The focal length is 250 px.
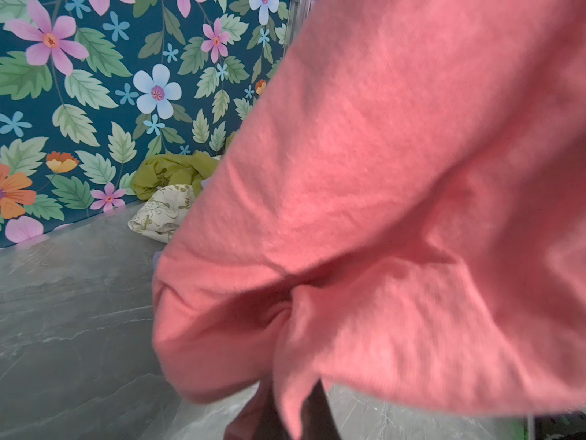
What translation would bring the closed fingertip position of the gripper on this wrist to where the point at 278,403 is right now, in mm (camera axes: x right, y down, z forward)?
(-6, -6, -29)

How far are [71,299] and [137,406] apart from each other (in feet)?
0.582

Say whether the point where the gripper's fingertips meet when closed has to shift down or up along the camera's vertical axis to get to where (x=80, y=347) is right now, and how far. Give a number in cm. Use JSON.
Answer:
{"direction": "down", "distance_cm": 9.6}

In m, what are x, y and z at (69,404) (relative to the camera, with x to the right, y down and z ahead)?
(-0.241, 0.187, 0.269)

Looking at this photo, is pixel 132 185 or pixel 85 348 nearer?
pixel 85 348

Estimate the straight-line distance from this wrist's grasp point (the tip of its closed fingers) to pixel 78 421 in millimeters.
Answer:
317

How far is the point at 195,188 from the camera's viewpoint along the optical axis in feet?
1.595

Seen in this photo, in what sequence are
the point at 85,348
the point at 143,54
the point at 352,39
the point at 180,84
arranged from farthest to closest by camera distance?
1. the point at 180,84
2. the point at 143,54
3. the point at 85,348
4. the point at 352,39

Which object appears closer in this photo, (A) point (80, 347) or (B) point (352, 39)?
(B) point (352, 39)

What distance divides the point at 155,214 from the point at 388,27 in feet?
1.464

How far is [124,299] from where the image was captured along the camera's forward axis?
0.362 m

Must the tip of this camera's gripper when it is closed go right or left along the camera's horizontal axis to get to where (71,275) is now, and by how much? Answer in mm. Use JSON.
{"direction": "left", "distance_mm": 330}

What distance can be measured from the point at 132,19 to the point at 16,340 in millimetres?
445

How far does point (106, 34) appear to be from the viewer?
1.241ft

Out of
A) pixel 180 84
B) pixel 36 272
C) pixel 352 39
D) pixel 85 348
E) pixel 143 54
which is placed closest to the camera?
pixel 352 39

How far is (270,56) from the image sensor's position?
621 mm

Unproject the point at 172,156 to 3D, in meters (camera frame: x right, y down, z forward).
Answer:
(-0.256, -0.126, 0.531)

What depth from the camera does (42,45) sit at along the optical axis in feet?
1.108

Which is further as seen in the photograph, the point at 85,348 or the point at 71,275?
the point at 71,275

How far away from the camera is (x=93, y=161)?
0.443 meters

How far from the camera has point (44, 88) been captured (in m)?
0.357

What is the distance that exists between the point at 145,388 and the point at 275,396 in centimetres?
31.4

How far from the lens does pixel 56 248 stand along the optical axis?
39.9cm

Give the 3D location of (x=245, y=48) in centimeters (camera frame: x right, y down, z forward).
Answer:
(-10.6, -36.0, 55.9)

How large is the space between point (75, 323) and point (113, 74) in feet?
1.167

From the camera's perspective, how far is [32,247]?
1.290 ft

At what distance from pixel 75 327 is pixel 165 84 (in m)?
0.399
